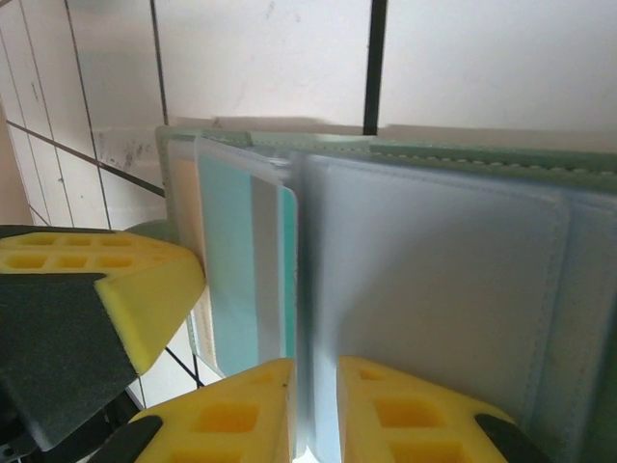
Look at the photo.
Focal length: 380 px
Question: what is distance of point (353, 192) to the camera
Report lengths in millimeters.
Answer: 82 millimetres

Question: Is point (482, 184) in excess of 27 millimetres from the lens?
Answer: Yes

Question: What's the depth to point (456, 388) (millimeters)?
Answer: 73 millimetres

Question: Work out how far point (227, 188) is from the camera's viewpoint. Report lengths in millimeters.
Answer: 110 millimetres

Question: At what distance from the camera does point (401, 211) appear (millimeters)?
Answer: 74 millimetres

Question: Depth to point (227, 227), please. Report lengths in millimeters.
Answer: 116 millimetres

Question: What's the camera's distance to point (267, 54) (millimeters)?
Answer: 99 millimetres

